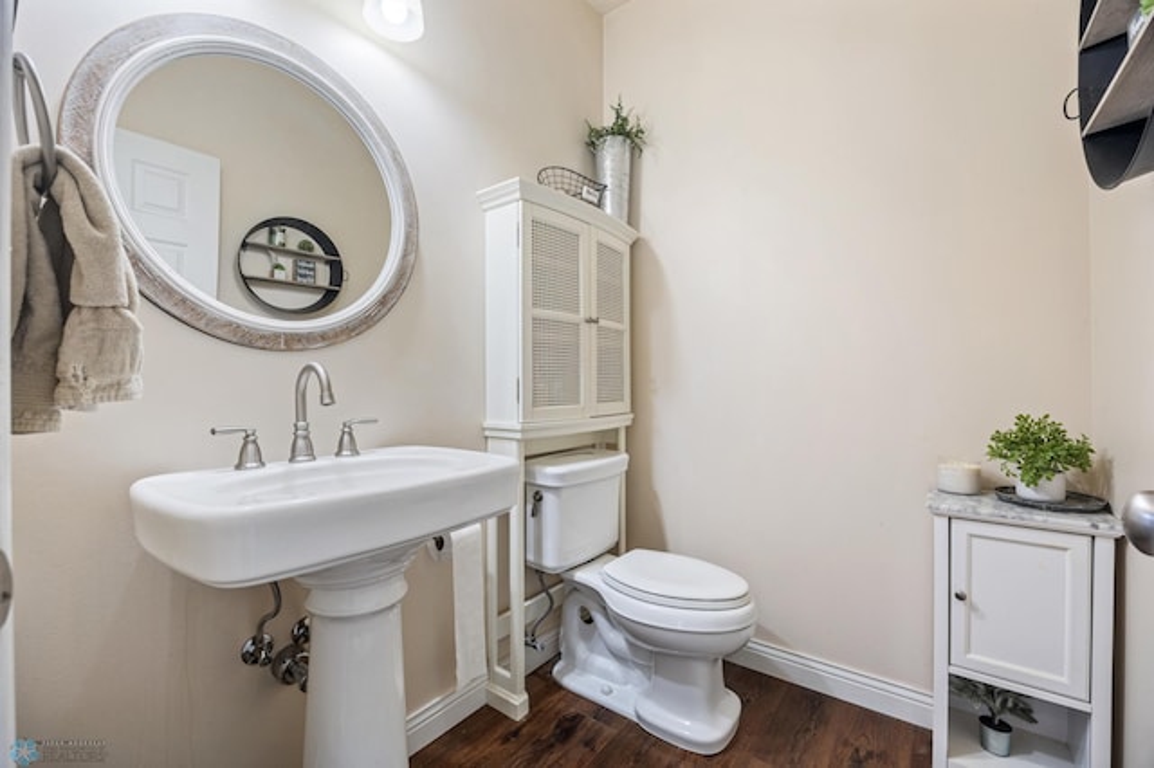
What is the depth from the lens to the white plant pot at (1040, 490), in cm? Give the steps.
Edge pixels: (1015, 492), (1066, 487)
Actual span across the view ≈ 12.9 cm
Span in pixels = √((1066 - 1015)² + (492 - 487)²) = 51 px
Focal length ≈ 490 px
Distance = focal length · actual span / span in pixels = 490 · 12.9 / 51 = 123.9 cm
